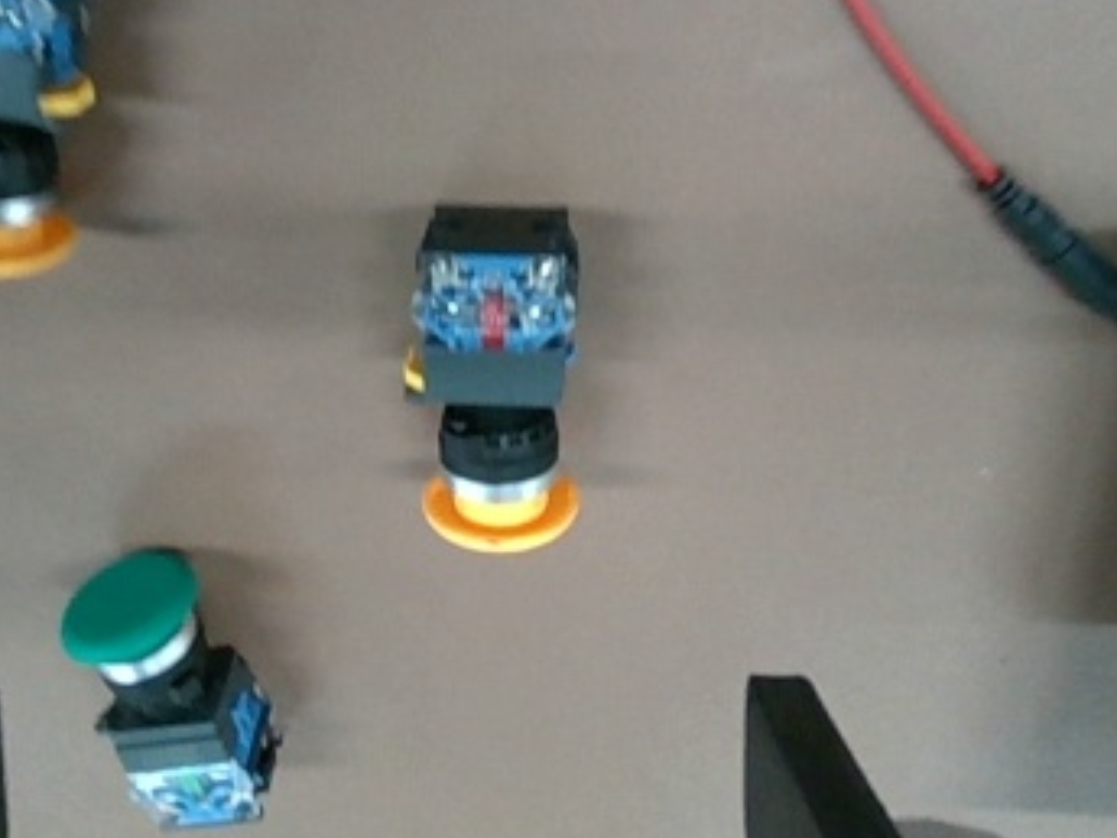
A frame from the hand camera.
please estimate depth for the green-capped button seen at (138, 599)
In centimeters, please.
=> 33.8
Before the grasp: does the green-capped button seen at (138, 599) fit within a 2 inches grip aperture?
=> Yes.
